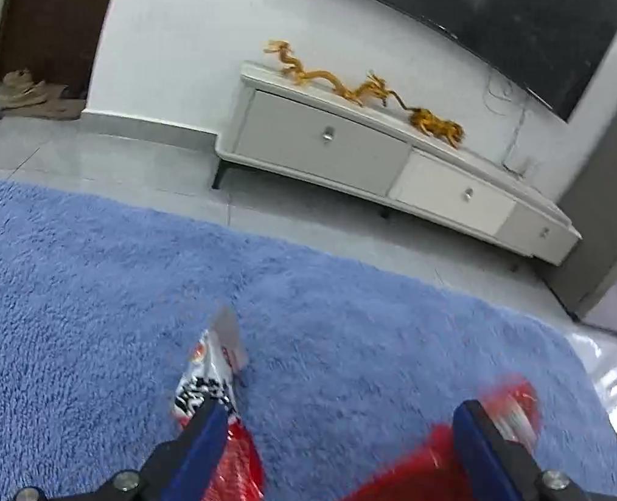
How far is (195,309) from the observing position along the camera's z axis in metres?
0.186

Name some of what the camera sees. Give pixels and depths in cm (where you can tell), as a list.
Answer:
- red foil wrapper (407, 494): 11.0 cm
- pale low cabinet (347, 145): 123.8 cm
- crinkled red-and-white snack wrapper (218, 478)

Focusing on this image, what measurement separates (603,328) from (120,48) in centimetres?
289.6

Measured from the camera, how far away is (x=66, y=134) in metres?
1.250

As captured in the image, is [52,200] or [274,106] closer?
[52,200]

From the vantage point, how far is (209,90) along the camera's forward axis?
1328mm

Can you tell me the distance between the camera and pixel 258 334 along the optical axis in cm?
18.8

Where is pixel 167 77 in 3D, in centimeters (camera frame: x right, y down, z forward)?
(-54.9, -68.3, 126.9)

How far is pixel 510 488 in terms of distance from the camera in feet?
0.206

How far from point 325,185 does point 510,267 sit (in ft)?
3.738

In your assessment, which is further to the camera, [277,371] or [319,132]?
[319,132]

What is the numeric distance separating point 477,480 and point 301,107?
1.176m

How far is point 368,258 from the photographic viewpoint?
49.74 inches

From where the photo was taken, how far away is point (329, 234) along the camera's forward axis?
1.290m

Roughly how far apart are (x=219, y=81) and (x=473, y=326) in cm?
135.4

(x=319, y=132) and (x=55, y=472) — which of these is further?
(x=319, y=132)

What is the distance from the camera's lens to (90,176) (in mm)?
1091

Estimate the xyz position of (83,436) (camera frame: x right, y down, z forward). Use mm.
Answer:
(-90, 68, 113)
